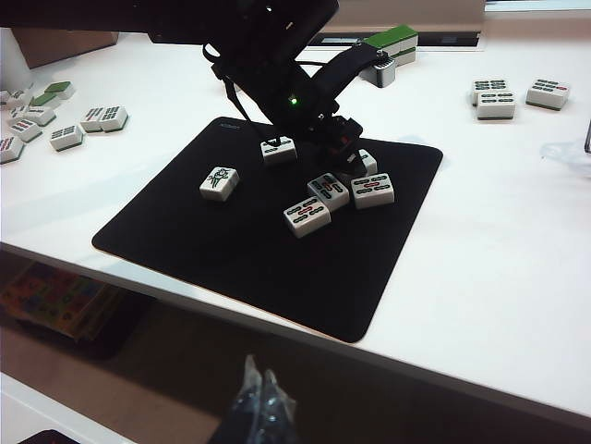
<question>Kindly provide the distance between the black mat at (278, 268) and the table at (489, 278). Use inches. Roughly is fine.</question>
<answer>8</answer>
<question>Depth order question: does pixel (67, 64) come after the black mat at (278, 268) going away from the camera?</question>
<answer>yes</answer>
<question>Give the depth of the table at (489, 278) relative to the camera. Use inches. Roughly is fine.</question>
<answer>16</answer>
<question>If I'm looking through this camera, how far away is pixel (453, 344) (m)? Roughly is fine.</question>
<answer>0.36</answer>
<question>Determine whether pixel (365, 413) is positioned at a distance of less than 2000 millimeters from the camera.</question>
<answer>yes</answer>
